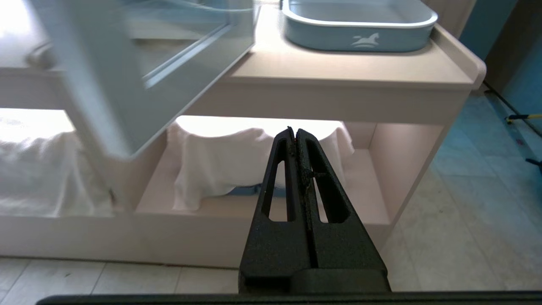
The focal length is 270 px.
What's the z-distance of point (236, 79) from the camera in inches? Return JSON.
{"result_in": 20.5}
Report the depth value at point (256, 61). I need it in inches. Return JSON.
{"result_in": 22.0}
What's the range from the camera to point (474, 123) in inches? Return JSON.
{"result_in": 70.0}
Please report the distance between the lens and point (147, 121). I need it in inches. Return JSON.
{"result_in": 12.8}
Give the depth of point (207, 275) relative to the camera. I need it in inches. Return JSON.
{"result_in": 44.4}
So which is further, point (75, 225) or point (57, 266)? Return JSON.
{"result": "point (57, 266)"}
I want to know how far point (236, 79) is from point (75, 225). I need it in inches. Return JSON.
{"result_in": 33.2}
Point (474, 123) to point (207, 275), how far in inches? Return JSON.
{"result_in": 72.6}
